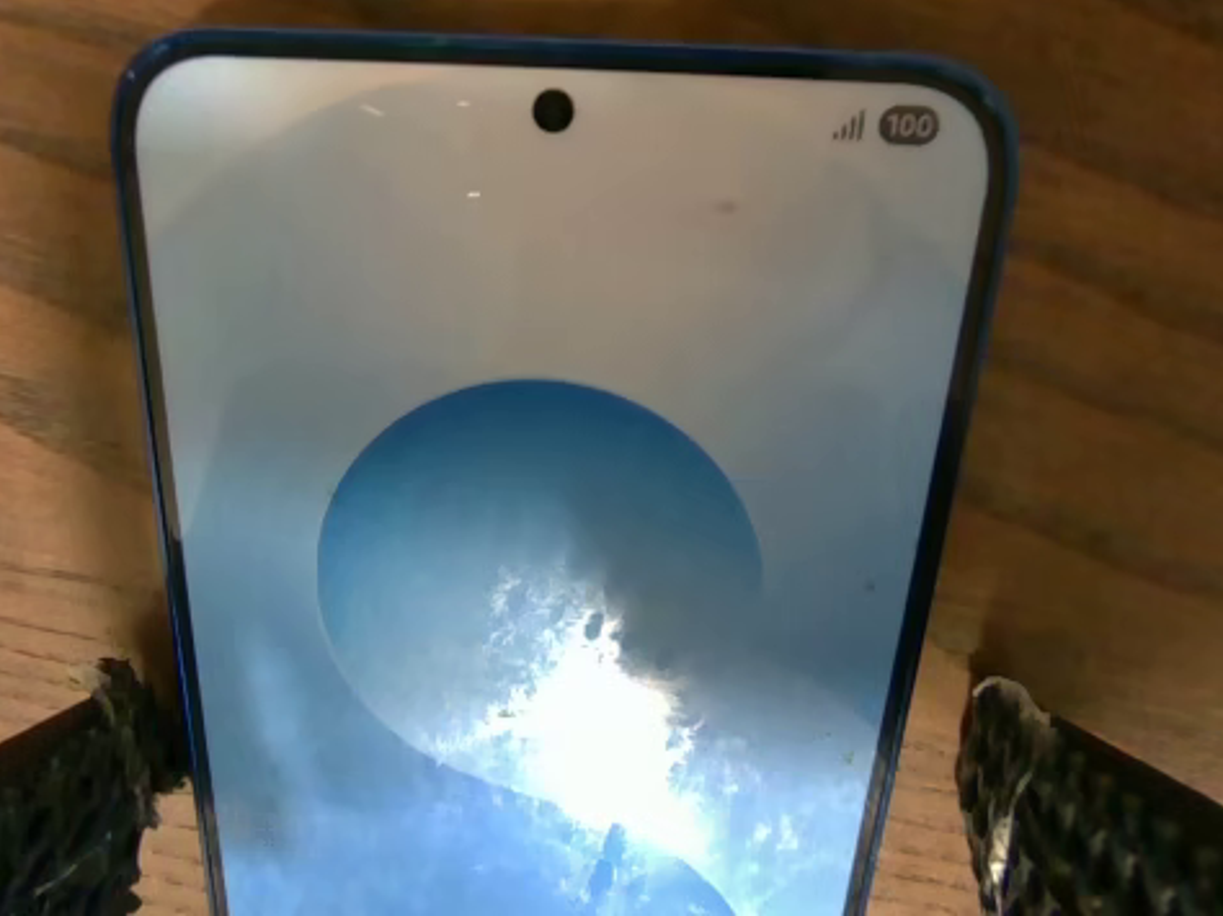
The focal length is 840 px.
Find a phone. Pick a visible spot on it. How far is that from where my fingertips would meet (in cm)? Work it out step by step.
Where the fingertips would meet: pixel (562, 749), depth ≈ 9.5 cm
Phone: pixel (561, 285), depth ≈ 7.4 cm
Forward = object depth - fingertip depth = 7.4 - 9.5 = -2.1 cm
Right of the fingertips ≈ 0.0 cm
Down from the fingertips ≈ -4.8 cm
Straight-line distance = sqrt(forward^2 + right^2 + down^2) = sqrt((-2.1)^2 + 0.0^2 + (-4.8)^2) = 5.2 cm
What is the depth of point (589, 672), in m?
0.087
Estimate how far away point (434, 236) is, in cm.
7.3
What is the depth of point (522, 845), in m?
0.094
